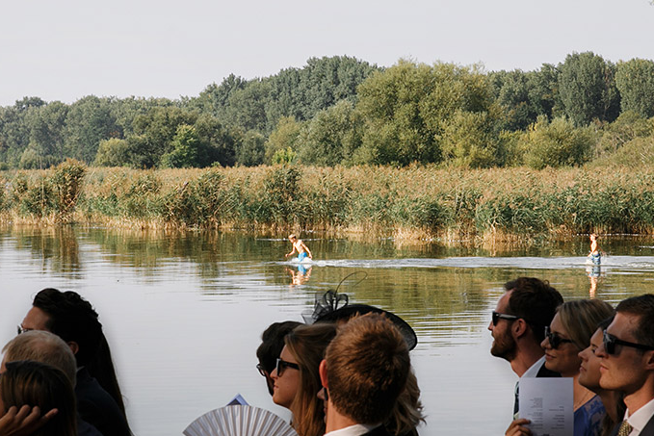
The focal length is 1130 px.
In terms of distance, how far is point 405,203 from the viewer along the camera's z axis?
33.9m

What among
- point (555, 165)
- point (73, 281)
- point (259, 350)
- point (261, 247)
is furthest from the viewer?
point (555, 165)

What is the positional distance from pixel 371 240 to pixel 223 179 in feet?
24.1

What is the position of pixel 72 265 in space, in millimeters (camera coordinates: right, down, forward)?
(-5975, 1108, 26328)

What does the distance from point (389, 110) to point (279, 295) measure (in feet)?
144

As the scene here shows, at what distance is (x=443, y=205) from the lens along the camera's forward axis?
33.4 metres

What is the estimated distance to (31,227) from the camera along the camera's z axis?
1670 inches

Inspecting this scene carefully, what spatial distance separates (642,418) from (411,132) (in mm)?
57765

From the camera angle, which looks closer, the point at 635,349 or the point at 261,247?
the point at 635,349

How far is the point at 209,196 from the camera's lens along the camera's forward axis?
129ft

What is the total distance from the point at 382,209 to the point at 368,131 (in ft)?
92.1

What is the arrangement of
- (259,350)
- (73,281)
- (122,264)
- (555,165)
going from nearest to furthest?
(259,350), (73,281), (122,264), (555,165)

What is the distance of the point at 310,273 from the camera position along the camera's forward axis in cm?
2375

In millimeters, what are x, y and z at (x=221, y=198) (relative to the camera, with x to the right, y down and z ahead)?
(-3709, -672, 39396)

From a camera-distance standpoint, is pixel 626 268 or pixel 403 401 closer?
pixel 403 401

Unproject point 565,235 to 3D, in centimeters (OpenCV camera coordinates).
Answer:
(723, 53, 3419)

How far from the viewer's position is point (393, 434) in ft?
11.7

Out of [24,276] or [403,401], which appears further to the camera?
[24,276]

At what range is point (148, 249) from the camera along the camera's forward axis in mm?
31670

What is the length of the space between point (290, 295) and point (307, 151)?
50.5m

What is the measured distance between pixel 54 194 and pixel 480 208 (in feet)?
59.5

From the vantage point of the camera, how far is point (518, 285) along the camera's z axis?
4841 mm

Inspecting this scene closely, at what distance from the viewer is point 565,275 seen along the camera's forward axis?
901 inches
